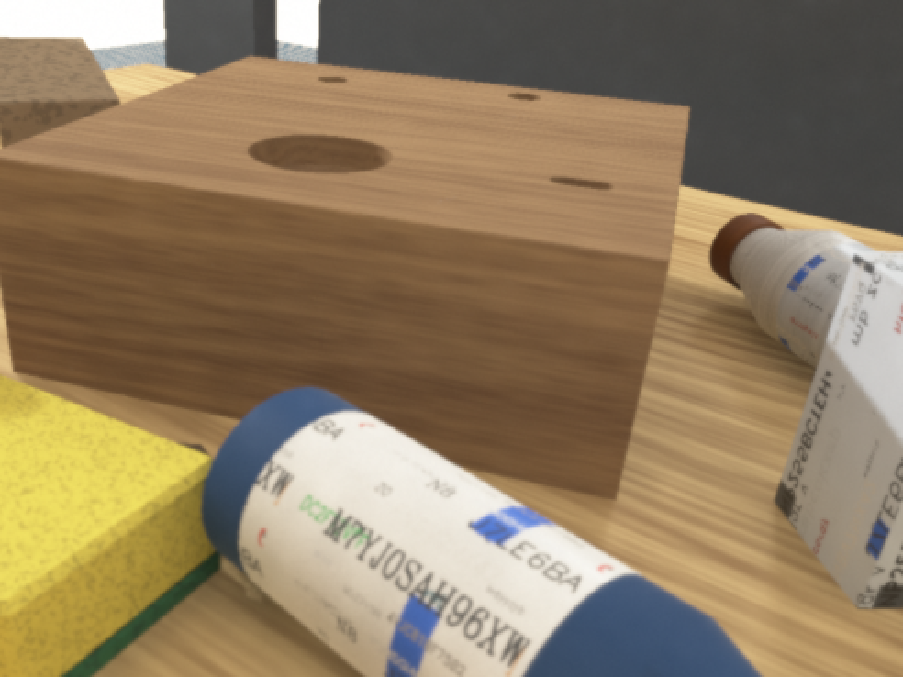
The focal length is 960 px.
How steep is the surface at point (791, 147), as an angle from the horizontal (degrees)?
roughly 90°
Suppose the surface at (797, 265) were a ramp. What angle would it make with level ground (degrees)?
roughly 51°
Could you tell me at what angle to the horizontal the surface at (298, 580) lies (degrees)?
roughly 85°
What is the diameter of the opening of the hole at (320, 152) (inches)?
roughly 1.9 inches
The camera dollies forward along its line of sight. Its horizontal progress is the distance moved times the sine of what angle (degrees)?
roughly 65°
